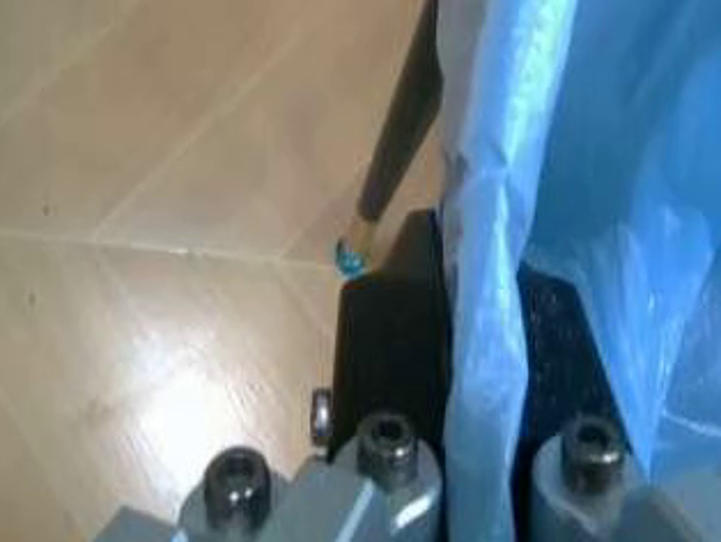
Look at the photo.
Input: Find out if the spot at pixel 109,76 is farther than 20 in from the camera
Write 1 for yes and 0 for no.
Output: 1
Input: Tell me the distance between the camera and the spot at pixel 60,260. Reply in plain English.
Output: Roughly 30.7 in.
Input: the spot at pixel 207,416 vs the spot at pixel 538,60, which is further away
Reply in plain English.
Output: The farther one is the spot at pixel 207,416.
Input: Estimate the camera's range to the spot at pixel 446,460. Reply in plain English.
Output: Roughly 3.8 in from the viewpoint.
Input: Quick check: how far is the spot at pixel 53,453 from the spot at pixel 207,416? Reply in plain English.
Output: I get 5.9 in.
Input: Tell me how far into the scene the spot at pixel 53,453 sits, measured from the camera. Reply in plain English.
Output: Around 29.3 in.
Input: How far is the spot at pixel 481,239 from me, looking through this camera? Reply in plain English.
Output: Its depth is about 3.9 in.
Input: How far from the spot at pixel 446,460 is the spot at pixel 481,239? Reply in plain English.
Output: That's roughly 0.9 in.
